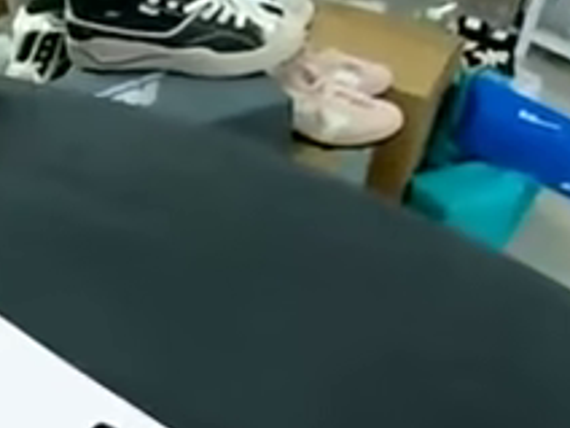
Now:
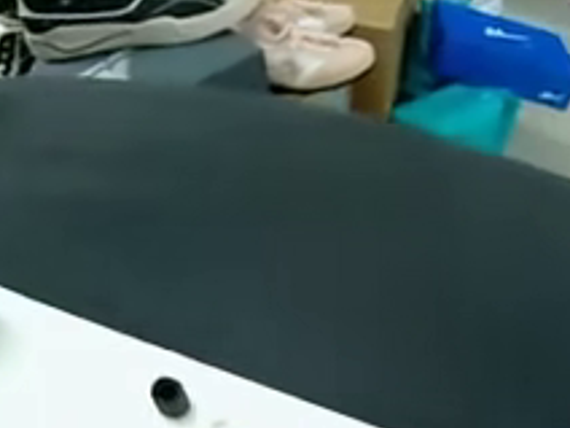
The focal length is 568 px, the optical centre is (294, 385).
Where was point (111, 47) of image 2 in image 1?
[146, 67]
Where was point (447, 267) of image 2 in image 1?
[411, 360]
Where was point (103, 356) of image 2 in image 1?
[53, 388]
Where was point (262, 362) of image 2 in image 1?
[205, 425]
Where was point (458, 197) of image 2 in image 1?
[439, 289]
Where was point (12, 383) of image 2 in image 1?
out of view
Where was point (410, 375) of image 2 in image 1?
out of view
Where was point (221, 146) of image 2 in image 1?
[216, 196]
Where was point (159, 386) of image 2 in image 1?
out of view
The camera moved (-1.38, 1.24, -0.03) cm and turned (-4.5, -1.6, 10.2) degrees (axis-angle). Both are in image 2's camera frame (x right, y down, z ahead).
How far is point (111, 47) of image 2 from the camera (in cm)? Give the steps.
In image 1: (146, 67)
Lens distortion: too large to triangulate
Depth by eye ≈ 56.7 cm
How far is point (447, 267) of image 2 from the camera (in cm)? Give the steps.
In image 1: (411, 360)
Lens distortion: too large to triangulate
Depth by eye ≈ 23.6 cm
